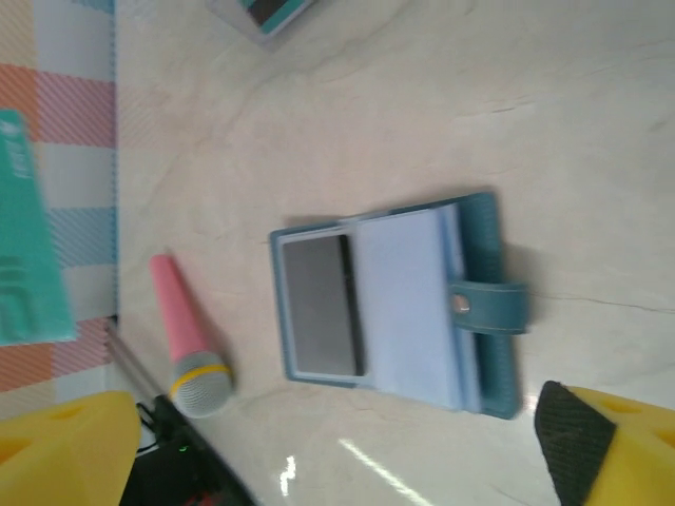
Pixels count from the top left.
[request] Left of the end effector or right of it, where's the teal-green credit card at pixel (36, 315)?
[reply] My answer: left.
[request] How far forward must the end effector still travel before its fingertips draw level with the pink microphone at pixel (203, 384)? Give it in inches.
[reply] I'd say 8 in.
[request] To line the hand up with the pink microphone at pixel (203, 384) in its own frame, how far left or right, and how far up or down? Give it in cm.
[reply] Move 11 cm to the left and 18 cm down.
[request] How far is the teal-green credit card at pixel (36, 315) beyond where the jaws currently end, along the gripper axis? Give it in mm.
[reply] That'd be 61 mm.
